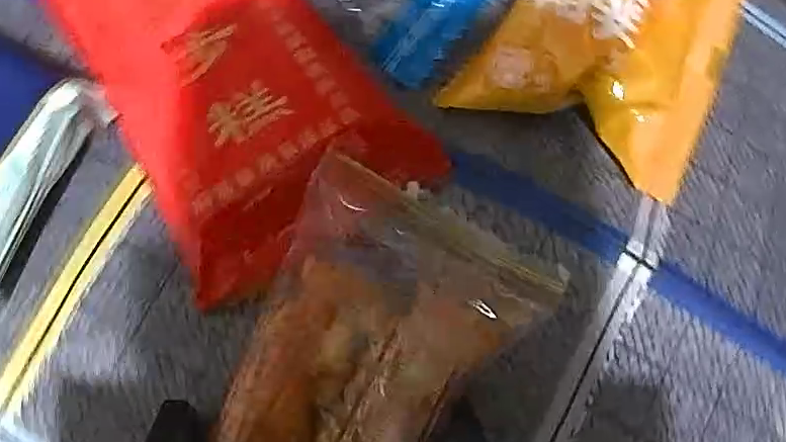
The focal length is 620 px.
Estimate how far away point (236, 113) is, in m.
0.13
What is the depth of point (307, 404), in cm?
10.5
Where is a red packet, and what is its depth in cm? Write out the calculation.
Position in the image: (227, 79)
Endpoints: (127, 142), (332, 33)
Apparent size = √((332 - 127)² + (142 - 33)²) = 232 px
True size ≈ 5.1 cm
Distance from the camera = focal length · true size / apparent size = 620 · 5.1 / 232 = 13.6 cm
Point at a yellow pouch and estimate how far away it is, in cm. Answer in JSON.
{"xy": [625, 19], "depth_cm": 12.4}
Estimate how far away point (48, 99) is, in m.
0.12
